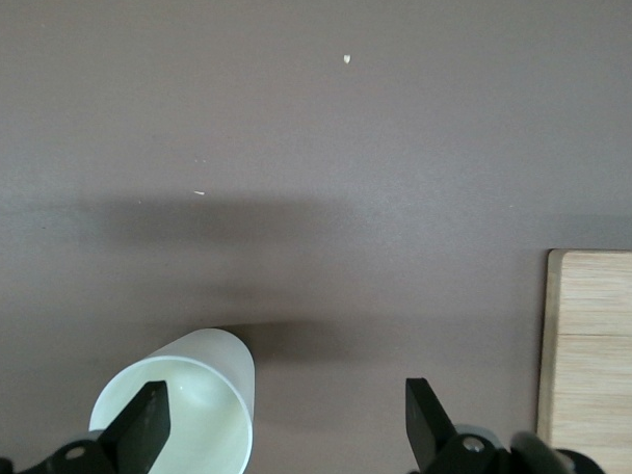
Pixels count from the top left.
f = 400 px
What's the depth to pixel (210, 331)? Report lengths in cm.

About 26 cm from the camera.

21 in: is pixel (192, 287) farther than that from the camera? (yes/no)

No

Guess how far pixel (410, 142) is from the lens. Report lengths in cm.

Its depth is about 26 cm.

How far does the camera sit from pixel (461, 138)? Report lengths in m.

0.26 m, roughly.

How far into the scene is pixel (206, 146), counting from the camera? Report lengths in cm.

It's about 26 cm away.

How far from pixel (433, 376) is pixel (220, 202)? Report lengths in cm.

Roughly 18 cm in a straight line.

